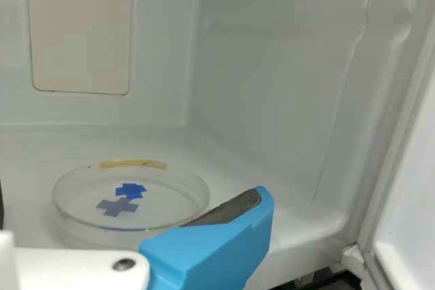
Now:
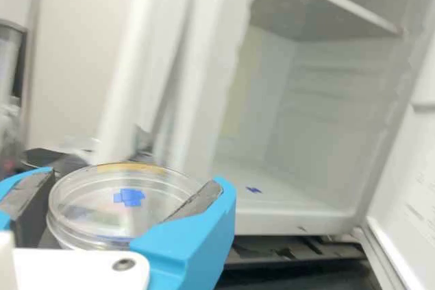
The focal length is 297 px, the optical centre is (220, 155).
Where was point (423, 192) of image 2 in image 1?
out of view
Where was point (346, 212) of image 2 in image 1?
[326, 225]
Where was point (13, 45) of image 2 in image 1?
out of view
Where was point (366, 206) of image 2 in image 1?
[367, 205]
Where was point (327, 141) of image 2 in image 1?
[278, 79]
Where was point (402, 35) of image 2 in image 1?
out of view
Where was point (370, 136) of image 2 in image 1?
[366, 51]
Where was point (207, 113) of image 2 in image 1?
out of view
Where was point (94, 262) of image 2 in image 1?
on the gripper
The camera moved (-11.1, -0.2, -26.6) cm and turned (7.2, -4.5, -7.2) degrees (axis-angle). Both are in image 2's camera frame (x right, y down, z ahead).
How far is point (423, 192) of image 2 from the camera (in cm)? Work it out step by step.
In image 1: out of view, so can't triangulate
Depth: about 32.2 cm
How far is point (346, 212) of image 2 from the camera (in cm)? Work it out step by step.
In image 1: (326, 225)
Lens distortion: small
Without the rotation = (326, 225) rotated by (-7.2, 4.5, 7.2) degrees = (345, 284)
Disparity in y = 284 - 212 = 72 px
Pixels from centre = 284 - 155 = 129 px
Depth = (focal length * move down - pixels from centre * move ahead) / disparity = (297 * (-0.2) - 129 * (-26.6)) / 72 = (-59.4 - (-3431.4)) / 72 = 3372 / 72 = 46.8 cm
